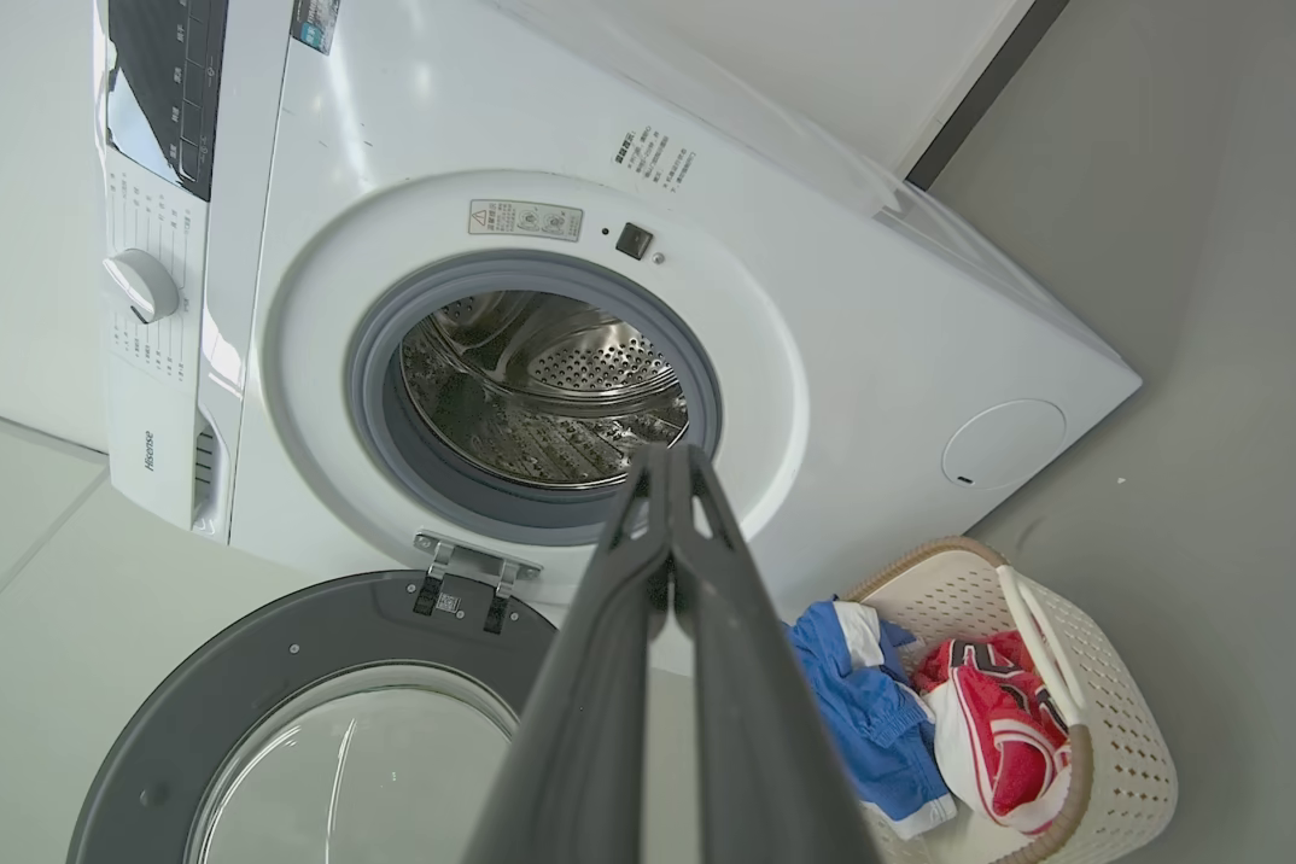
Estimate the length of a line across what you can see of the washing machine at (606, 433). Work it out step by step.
True size ~ 94.1 cm
Opposite edges: (109, 433), (1084, 433)
Size in pixels = 1084 - 109 = 975 px
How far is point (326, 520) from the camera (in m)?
0.62
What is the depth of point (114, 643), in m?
1.09
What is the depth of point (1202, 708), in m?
0.42
